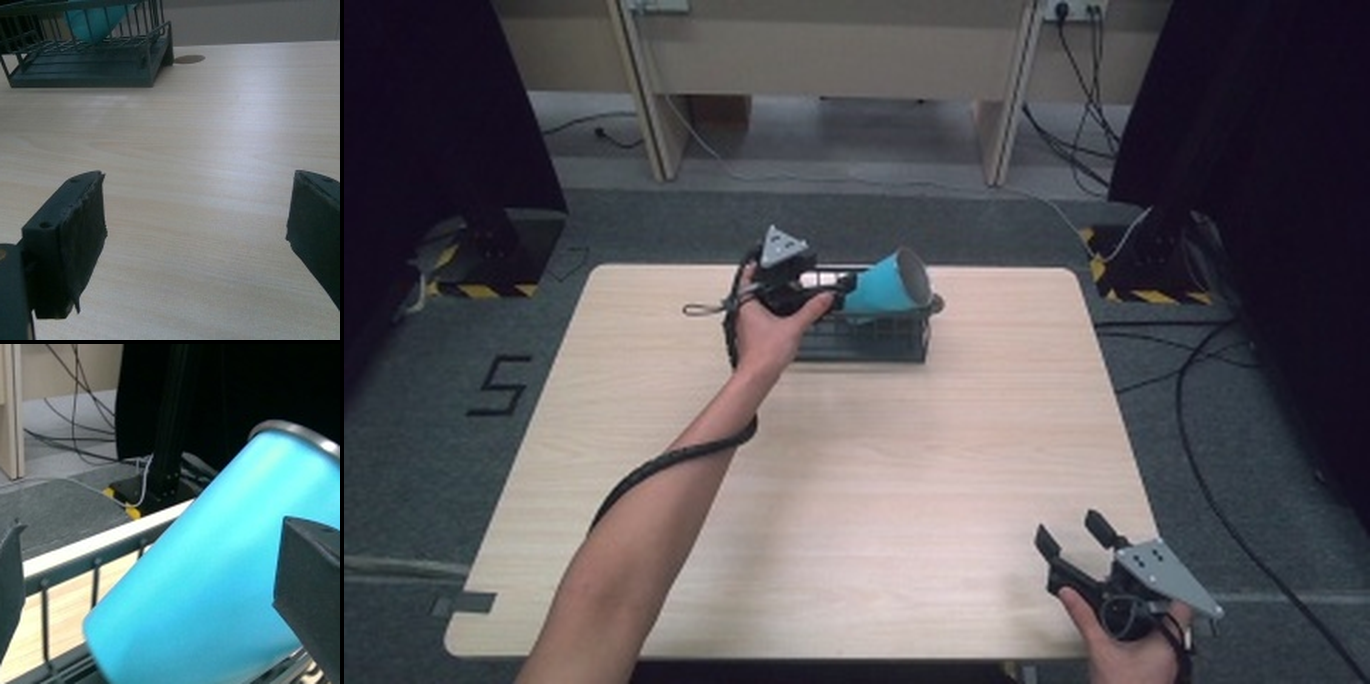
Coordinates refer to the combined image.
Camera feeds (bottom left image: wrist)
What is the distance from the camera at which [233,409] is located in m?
1.315

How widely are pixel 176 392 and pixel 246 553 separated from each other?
1.241 meters

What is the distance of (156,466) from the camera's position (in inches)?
59.68

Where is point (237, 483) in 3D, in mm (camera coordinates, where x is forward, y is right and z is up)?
(156, 25, 11)

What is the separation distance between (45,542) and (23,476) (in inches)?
17.21

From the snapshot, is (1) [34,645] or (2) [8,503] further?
(2) [8,503]

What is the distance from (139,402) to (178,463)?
0.871 feet

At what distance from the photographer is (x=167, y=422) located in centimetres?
139.4

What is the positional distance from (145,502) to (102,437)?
0.635 meters

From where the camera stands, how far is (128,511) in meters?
1.499

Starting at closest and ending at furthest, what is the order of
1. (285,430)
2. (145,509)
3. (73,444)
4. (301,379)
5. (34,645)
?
(285,430), (34,645), (301,379), (145,509), (73,444)

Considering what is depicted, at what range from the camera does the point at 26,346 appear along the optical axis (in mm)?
1331

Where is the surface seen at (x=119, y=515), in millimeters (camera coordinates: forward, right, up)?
(1474, -191, -4)

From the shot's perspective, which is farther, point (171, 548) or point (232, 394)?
point (232, 394)

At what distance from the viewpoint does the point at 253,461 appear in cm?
15.4

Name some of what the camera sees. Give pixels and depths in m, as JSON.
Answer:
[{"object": "cup", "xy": [245, 577], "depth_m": 0.147}]

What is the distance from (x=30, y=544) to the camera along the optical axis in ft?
4.130

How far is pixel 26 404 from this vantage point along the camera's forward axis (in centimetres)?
220.8
